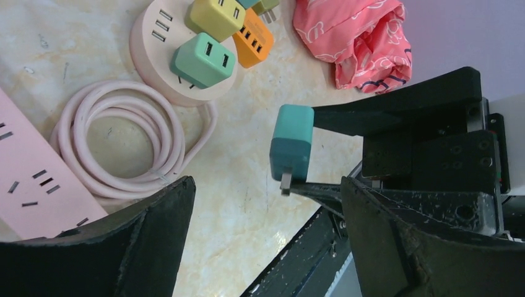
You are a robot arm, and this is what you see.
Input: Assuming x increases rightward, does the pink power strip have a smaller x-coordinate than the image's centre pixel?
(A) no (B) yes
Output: (B)
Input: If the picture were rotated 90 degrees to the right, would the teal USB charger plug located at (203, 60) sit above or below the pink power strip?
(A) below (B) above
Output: (A)
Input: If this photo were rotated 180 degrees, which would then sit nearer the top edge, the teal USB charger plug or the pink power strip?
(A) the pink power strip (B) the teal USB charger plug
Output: (A)
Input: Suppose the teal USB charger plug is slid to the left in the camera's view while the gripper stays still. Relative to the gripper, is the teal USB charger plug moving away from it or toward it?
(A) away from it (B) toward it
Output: (A)
